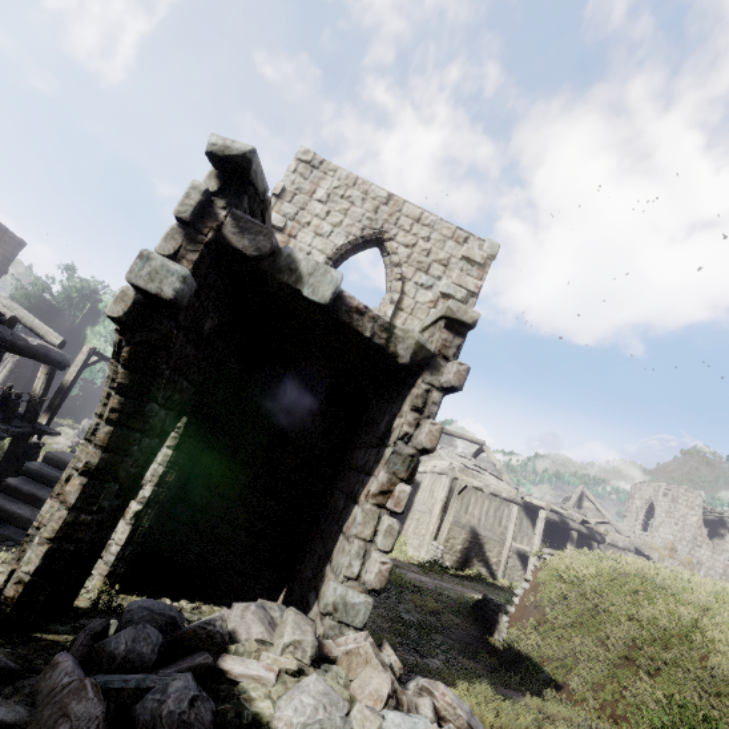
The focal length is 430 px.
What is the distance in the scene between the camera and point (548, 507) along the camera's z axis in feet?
79.2

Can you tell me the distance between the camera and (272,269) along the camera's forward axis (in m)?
4.77

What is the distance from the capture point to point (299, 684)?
10.2 feet

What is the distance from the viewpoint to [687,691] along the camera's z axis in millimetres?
7132

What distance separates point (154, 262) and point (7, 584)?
3614 mm

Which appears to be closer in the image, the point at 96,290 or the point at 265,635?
the point at 265,635

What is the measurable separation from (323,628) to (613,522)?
31743 mm

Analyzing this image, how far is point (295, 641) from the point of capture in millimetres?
3690

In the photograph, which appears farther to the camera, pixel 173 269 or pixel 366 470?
pixel 366 470

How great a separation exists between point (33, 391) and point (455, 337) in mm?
13522

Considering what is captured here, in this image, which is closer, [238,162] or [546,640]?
[238,162]

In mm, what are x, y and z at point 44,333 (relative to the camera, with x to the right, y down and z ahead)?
(-10032, -1005, 13237)

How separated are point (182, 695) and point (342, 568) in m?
2.46

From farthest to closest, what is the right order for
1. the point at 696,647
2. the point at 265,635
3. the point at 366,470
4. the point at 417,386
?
the point at 696,647 → the point at 366,470 → the point at 417,386 → the point at 265,635

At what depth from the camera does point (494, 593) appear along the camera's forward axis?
780 inches

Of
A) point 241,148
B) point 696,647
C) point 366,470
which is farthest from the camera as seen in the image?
point 696,647

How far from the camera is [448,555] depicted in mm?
23839

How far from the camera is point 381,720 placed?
2.97 metres

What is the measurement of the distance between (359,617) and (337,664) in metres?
0.68

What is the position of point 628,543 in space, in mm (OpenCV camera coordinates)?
(17447, 11773, 28445)

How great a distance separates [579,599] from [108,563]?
10.5 metres

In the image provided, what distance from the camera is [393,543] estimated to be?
5.19m

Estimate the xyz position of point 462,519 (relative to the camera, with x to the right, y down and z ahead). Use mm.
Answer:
(5609, 8855, 24610)
